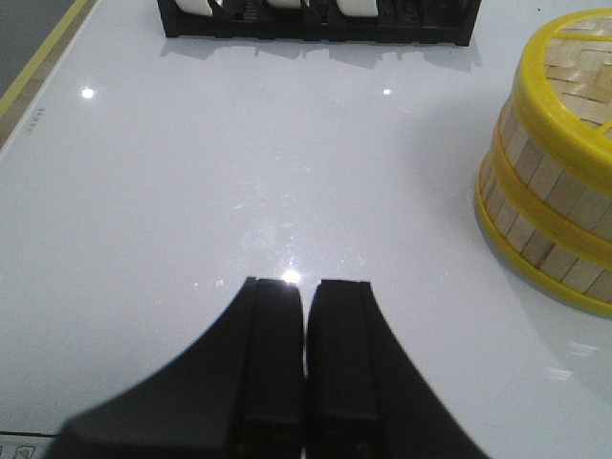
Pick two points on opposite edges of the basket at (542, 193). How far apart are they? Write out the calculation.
Real size ≈ 20.9 cm
Opposite edges: (543, 27), (543, 287)
Size in the image = 287 - 27 = 260 px
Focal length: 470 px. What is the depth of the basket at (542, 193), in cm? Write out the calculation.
Depth = focal length · real size / size in the image = 470 · 20.9 / 260 = 37.8 cm
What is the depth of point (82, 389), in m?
0.336
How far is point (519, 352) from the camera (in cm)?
35.6
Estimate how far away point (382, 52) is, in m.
0.615
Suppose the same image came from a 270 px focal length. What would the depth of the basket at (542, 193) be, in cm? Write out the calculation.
Depth = focal length · real size / size in the image = 270 · 20.9 / 260 = 21.7 cm
